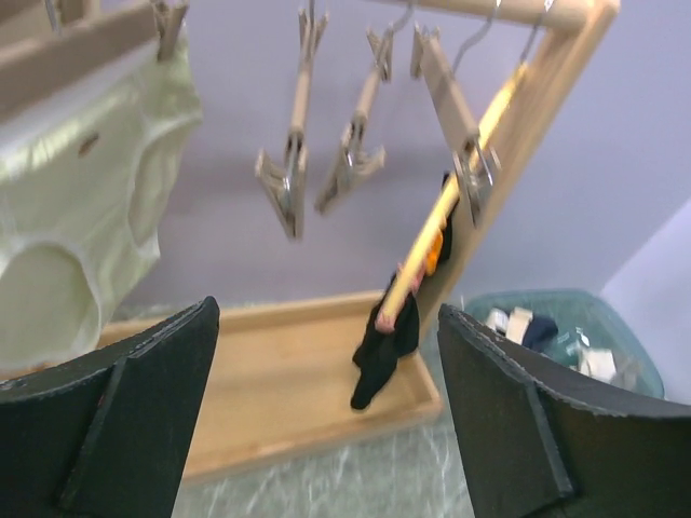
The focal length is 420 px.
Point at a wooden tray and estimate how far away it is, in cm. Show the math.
Location: (284, 375)
Edge pixels: (281, 304), (315, 450)
Span in pixels = √((315 - 281)² + (450 - 304)²) = 150 px
Physical span ≈ 24.2 cm
Distance = focal length · physical span / span in pixels = 420 · 24.2 / 150 = 67.8 cm
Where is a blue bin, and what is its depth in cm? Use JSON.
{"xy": [574, 308], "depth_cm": 85.9}
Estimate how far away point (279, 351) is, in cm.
70.3
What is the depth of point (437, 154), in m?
0.630
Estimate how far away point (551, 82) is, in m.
0.380
